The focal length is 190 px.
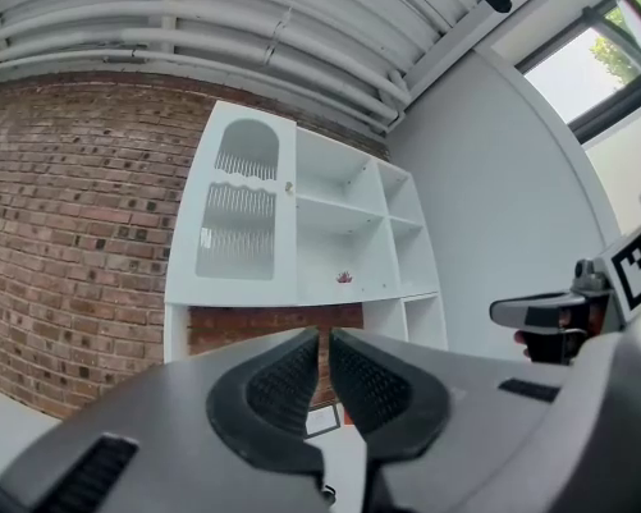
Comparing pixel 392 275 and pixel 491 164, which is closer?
pixel 392 275

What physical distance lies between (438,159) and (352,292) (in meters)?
1.20

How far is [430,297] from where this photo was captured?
84.4 centimetres

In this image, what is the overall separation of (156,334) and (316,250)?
70.1 cm

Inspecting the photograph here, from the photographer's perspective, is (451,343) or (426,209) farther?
(426,209)

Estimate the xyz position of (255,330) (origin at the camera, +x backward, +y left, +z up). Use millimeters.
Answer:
(-712, 249, -289)

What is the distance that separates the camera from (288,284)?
0.48m

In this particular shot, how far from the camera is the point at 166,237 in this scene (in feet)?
2.07

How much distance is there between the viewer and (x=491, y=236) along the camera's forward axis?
0.85 metres

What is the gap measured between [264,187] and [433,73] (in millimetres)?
1646

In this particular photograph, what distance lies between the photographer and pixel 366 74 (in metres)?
0.87

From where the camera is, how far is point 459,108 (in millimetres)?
942

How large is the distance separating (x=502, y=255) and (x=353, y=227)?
2.697 feet

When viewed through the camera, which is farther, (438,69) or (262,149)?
(438,69)

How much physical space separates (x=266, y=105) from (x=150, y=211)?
0.97 metres

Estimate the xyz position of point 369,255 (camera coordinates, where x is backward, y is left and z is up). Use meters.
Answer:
(-0.824, -0.210, 0.003)

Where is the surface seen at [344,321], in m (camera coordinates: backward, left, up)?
(-0.905, -0.114, -0.312)

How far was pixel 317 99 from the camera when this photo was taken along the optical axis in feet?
3.49

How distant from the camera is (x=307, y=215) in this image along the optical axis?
27.84 inches

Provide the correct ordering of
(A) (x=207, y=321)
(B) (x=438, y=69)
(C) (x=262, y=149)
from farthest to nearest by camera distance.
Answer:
(B) (x=438, y=69) > (A) (x=207, y=321) > (C) (x=262, y=149)

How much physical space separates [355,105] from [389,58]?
21.89 inches

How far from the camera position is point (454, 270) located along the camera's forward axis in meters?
1.03

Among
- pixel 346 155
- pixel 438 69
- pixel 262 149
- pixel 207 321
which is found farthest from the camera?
pixel 438 69
